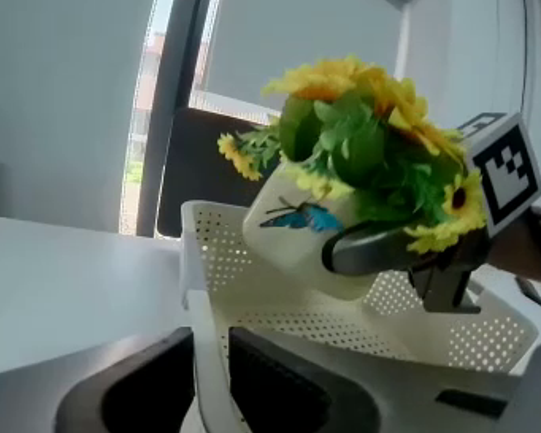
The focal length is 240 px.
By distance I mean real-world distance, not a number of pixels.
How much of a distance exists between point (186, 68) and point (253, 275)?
0.582 m

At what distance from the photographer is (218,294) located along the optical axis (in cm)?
27.3

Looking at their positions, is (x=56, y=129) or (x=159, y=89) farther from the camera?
(x=159, y=89)

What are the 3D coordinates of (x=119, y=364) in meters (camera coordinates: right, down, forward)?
(-0.043, 0.046, 0.057)

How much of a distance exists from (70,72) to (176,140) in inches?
13.53

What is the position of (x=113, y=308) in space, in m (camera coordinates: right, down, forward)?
(-0.178, 0.111, 0.231)

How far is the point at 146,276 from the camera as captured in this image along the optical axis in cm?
30.8

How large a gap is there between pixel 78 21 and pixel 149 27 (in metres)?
0.167

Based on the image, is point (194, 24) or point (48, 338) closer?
point (48, 338)

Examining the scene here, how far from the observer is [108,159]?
0.467 m

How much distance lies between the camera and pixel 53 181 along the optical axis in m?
0.418

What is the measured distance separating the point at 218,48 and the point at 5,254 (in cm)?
63.5

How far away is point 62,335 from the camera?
0.167m

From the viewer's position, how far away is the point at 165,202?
37.9cm

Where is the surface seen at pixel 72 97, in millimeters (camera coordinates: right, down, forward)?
(-425, -273, 381)

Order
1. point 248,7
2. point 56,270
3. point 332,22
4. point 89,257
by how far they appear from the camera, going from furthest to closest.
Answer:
point 332,22, point 248,7, point 89,257, point 56,270

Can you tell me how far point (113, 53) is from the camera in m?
0.391

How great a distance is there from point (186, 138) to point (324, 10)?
63.5 cm

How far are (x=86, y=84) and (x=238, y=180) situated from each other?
0.412m

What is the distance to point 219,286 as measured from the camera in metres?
0.275

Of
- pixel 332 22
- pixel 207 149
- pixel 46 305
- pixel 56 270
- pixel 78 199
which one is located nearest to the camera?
pixel 46 305

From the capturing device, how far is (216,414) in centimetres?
7.3

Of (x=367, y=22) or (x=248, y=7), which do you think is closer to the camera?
(x=248, y=7)
